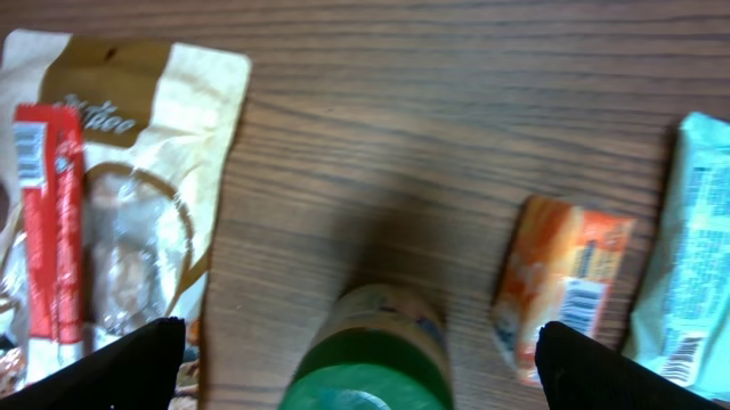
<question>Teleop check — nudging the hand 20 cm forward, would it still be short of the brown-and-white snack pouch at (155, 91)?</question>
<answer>No</answer>
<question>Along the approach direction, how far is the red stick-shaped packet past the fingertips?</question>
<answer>11.3 cm</answer>
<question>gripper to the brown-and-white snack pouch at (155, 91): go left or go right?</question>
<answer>Left</answer>
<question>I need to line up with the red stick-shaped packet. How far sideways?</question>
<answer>Left 16.2 cm</answer>
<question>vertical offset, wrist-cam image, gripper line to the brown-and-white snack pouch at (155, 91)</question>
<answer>Up 4.4 cm</answer>
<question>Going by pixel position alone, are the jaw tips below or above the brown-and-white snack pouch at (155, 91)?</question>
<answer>Below</answer>
